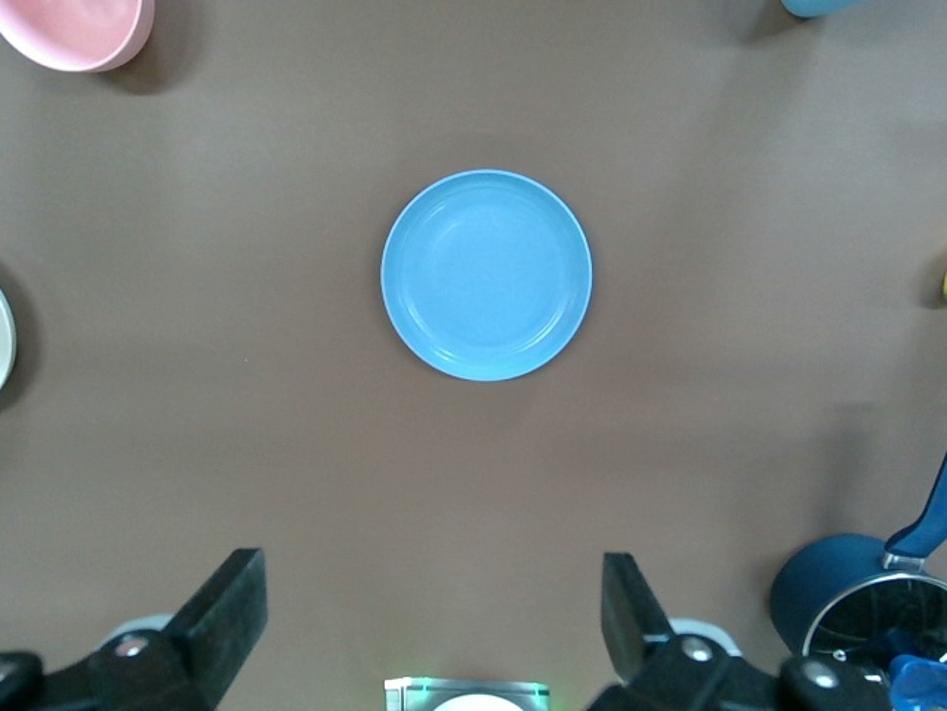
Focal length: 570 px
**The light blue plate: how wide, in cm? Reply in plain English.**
20.3 cm or so.

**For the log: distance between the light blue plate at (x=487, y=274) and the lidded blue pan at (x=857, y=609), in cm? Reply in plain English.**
About 48.8 cm, straight-line.

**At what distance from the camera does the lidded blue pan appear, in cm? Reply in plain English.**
55.5 cm or so.

